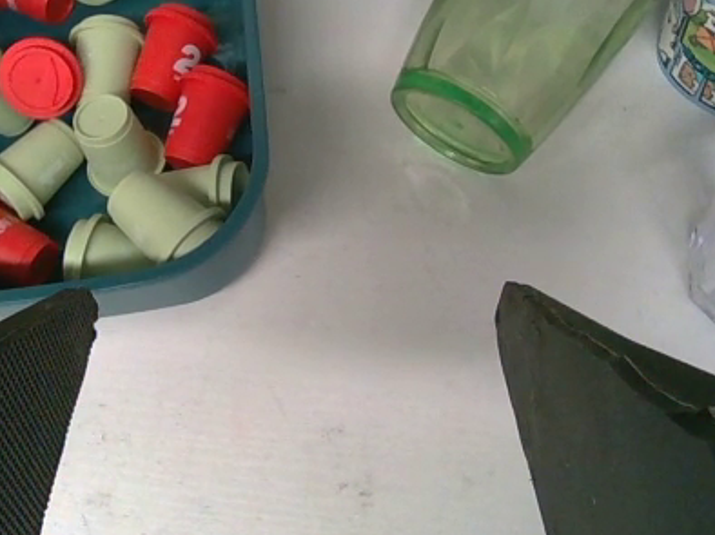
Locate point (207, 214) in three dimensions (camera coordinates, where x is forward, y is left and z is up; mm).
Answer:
(263, 56, 20)

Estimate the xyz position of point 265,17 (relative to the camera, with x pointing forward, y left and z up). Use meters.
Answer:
(0.358, 0.047, 0.129)

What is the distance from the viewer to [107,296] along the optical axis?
9.89 inches

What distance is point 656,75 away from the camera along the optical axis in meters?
0.34

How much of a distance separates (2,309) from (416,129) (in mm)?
187

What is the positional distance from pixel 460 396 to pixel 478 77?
0.12 m

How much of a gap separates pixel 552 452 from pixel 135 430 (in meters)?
0.21

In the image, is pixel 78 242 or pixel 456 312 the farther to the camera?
pixel 456 312

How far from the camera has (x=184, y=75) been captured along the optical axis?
30.6 cm

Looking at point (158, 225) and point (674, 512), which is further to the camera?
point (158, 225)

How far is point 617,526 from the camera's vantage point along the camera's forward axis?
0.10 metres

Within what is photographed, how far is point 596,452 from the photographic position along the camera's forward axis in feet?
0.35

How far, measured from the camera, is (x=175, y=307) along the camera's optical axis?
30.4cm

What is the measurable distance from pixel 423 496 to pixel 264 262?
115mm

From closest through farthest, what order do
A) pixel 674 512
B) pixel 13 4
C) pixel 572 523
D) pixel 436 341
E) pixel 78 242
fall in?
pixel 674 512, pixel 572 523, pixel 78 242, pixel 436 341, pixel 13 4

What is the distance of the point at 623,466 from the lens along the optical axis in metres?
0.10

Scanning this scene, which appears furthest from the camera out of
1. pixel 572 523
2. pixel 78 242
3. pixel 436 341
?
pixel 436 341

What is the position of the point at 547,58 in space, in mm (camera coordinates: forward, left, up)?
(270, -71, 79)

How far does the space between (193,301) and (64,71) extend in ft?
0.39

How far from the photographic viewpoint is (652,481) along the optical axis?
0.300 ft

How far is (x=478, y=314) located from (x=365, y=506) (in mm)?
88

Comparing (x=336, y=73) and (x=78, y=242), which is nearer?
(x=78, y=242)

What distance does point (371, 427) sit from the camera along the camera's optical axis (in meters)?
0.28
